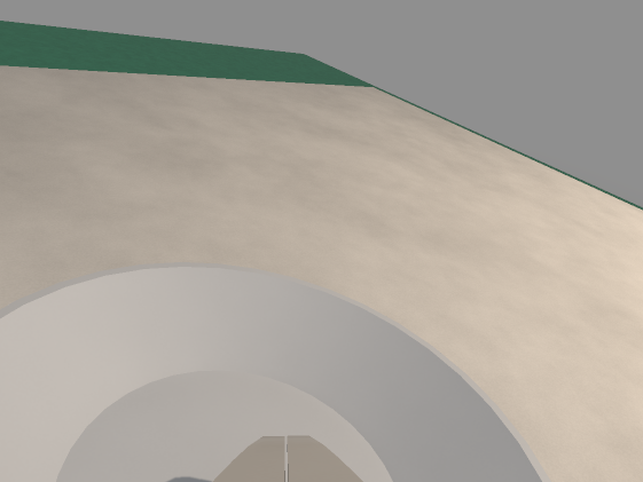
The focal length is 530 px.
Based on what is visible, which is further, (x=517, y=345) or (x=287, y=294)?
(x=517, y=345)

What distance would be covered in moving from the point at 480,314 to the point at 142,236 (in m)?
0.167

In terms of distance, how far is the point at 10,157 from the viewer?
0.271 m

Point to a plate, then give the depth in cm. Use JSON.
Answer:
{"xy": [179, 404], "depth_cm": 15.8}

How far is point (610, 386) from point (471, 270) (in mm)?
91

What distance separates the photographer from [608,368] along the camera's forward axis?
0.256 m

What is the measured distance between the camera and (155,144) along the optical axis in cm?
34.0

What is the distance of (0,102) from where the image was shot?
0.331m

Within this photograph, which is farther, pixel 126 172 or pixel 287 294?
pixel 126 172

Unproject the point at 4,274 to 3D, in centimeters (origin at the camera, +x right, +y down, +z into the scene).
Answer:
(-11.8, 1.2, 19.1)

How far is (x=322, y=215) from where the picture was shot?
0.316 metres

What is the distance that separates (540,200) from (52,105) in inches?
15.29

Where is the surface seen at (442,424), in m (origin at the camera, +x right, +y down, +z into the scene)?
(0.038, 0.057, 0.168)

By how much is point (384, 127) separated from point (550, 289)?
0.909 ft

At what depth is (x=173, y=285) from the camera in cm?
18.3

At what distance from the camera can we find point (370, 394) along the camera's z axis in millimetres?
179

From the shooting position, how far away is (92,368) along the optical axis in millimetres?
153

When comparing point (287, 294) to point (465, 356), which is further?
point (465, 356)
